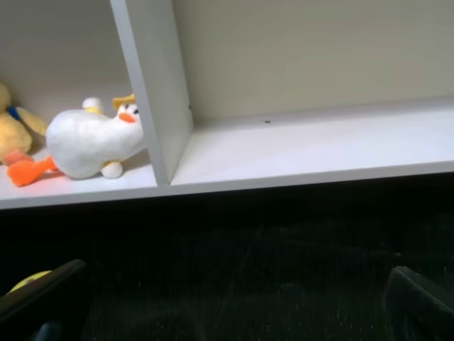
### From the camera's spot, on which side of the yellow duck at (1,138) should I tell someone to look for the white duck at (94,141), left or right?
Right.

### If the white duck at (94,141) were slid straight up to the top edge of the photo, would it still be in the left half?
Yes.

